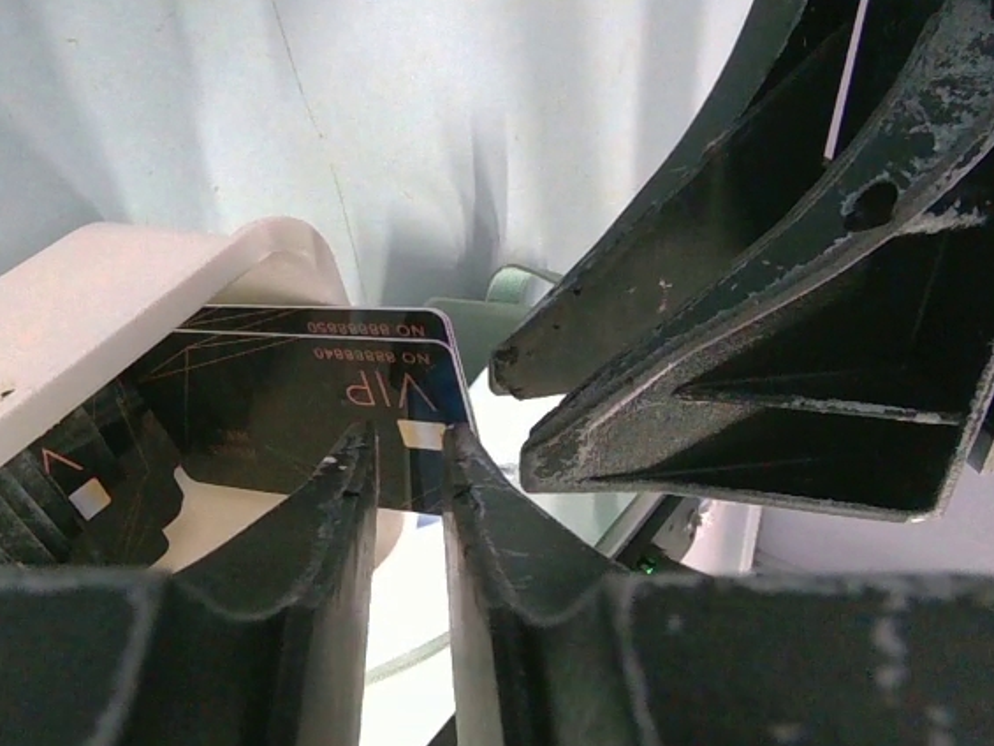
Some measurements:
| the black VIP credit card at (259, 396) side relative to gripper (left/right) | Left |
| fingertip approach offset of the black VIP credit card at (259, 396) | 16 millimetres |
